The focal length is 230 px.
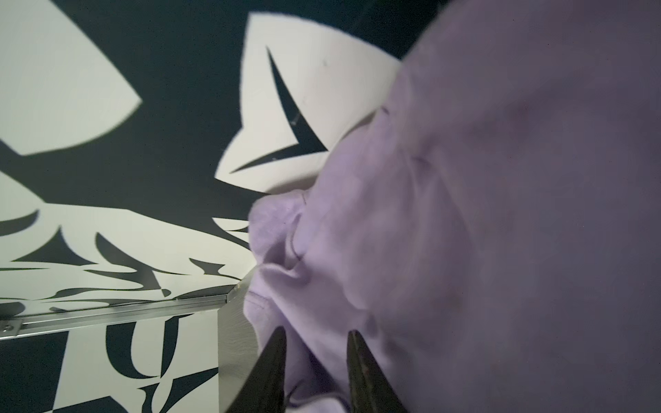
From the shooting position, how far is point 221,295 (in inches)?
23.25

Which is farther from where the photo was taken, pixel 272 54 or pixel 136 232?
pixel 136 232

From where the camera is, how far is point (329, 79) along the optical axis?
98 millimetres

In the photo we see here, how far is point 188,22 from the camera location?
75 millimetres

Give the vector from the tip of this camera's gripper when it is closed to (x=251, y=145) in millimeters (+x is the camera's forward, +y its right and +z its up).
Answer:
(34, -35, 83)

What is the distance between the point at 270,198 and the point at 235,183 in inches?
1.02

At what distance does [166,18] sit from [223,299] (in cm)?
61.5

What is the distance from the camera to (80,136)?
0.111 m

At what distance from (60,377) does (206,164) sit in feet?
2.077

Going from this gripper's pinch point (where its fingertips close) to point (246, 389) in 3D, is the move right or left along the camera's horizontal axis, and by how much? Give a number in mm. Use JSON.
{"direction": "left", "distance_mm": 18}

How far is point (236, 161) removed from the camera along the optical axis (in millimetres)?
140

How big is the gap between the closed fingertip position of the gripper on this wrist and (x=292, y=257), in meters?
0.061

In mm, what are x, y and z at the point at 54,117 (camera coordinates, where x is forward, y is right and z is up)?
(100, -114, 37)

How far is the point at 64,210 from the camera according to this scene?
165 mm

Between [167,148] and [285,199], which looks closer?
[167,148]

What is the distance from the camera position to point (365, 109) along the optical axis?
0.114 metres

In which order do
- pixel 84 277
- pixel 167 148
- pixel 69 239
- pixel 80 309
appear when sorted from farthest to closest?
pixel 80 309 → pixel 84 277 → pixel 69 239 → pixel 167 148

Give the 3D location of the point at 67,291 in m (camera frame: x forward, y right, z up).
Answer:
(0.347, -0.375, -0.116)

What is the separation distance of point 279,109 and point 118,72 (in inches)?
2.39

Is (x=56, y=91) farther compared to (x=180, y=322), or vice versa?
(x=180, y=322)

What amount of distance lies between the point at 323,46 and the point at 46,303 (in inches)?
23.04

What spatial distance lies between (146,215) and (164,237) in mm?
50

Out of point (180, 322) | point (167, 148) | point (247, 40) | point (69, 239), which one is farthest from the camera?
point (180, 322)

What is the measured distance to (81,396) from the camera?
454 mm

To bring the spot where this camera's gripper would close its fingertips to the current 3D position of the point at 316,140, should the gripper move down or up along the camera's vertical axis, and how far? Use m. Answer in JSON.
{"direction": "up", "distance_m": 0.086}

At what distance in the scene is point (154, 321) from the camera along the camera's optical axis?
543 mm

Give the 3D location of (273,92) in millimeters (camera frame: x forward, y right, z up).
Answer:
(101, -19, 48)
